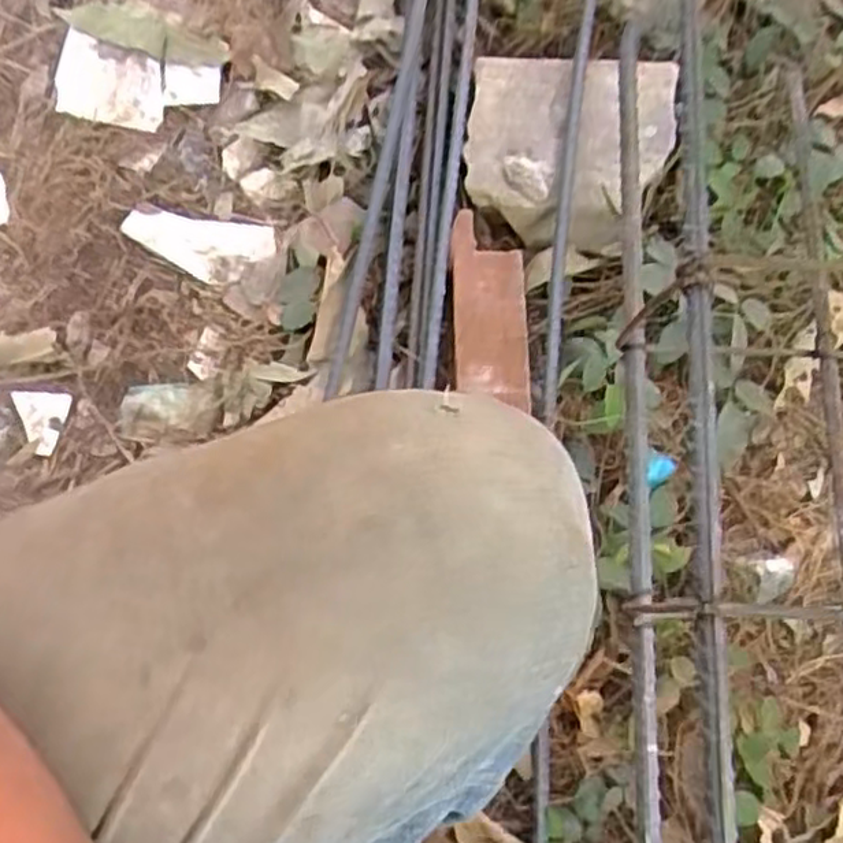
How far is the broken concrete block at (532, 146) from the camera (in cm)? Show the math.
Edges: (463, 148), (674, 146)
Physical size: about 17.0 cm
Size in the image = sqrt((674 - 463)^2 + (148 - 146)^2) = 211 px
Focal length: about 900 px
Depth = focal length * physical size / size in the image = 900 * 17.0 / 211 = 72.5 cm
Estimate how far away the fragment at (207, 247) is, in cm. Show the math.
Edges: (120, 229), (276, 253)
Physical size: about 12.5 cm
Size in the image = sqrt((276 - 120)^2 + (253 - 229)^2) = 158 px
Depth = focal length * physical size / size in the image = 900 * 12.5 / 158 = 71.2 cm
